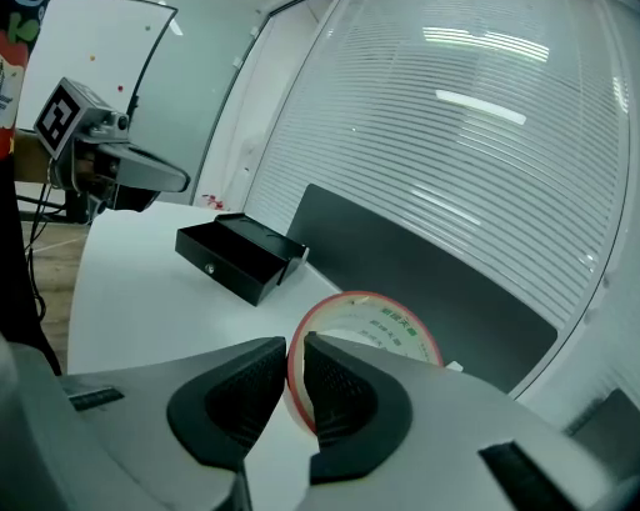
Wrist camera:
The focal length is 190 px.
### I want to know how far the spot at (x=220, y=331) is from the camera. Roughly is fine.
26 centimeters.

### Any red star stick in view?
No.

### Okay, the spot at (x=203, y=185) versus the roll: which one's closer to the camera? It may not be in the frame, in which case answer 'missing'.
The roll.

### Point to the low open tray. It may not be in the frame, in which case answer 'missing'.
(x=243, y=256)

